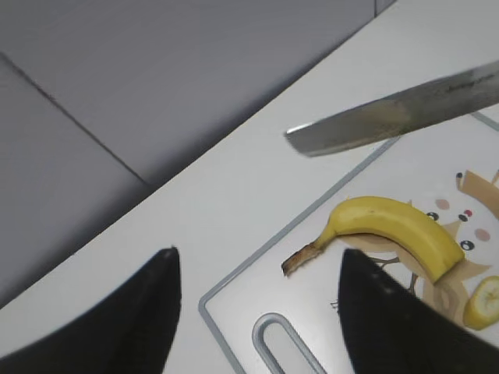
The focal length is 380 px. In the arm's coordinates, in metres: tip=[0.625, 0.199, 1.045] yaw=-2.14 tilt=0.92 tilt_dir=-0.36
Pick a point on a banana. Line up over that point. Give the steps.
Banana: at (405, 229)
Where the gripper would land: (334, 361)
Gap right in the picture ≈ 0.078 m
Gap up in the picture ≈ 0.105 m
Picture right, in the arm's axes = (cos(yaw), sin(yaw)) = (cos(-2.14), sin(-2.14)) = (-0.539, -0.842)
Picture up, in the arm's axes = (-sin(yaw), cos(yaw)) = (0.842, -0.539)
Move = gap right × picture right + gap up × picture up = 0.078 × (-0.539, -0.842) + 0.105 × (0.842, -0.539) = (0.046, -0.122) m
New position = tip + move = (0.625, 0.199) + (0.046, -0.122) = (0.671, 0.077) m
Length of the move = √(0.046² + (-0.122)²) = 0.130 m
Lined up before the move (within 0.02 m)? 0.130 ≥ 0.02, so no
